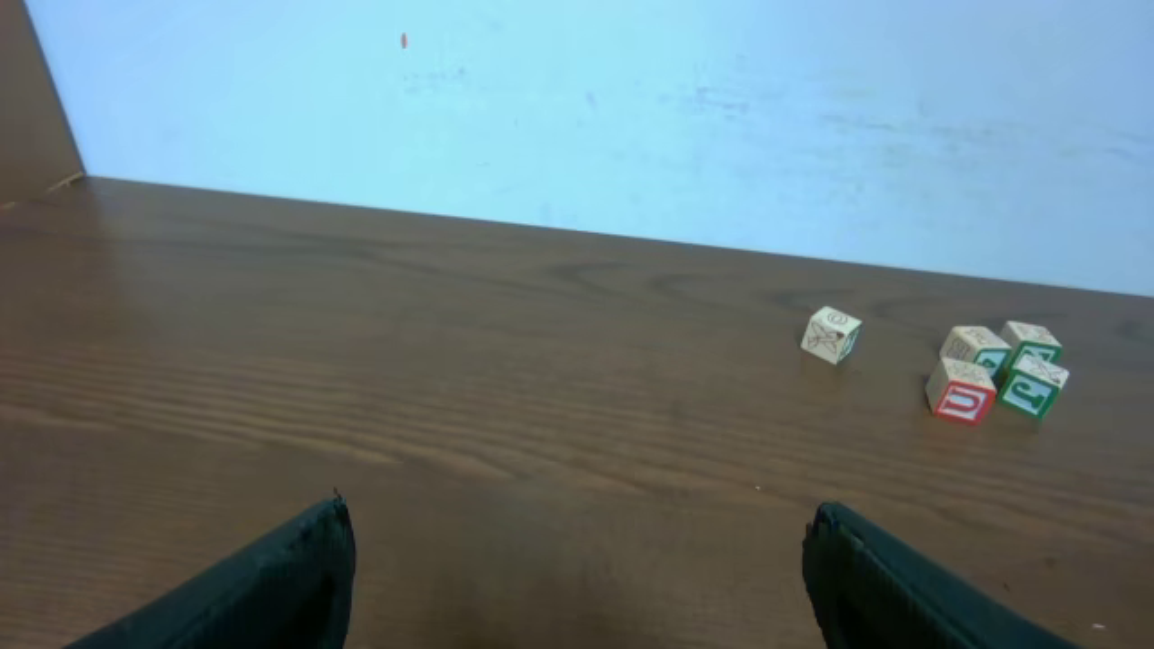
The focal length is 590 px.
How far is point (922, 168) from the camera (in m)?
0.549
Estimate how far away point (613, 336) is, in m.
0.447
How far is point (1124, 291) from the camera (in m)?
0.606
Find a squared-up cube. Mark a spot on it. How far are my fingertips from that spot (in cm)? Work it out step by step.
Where the fingertips would meet: at (575, 533), depth ≈ 9.5 cm
Squared-up cube: at (832, 332), depth ≈ 43.6 cm
Ahead = object depth - fingertip depth = 43.6 - 9.5 = 34.1 cm
Right of the fingertips ≈ 18.8 cm
Down from the fingertips ≈ -2.9 cm
Straight-line distance = sqrt(ahead^2 + right^2 + down^2) = sqrt(34.1^2 + 18.8^2 + (-2.9)^2) = 39.0 cm
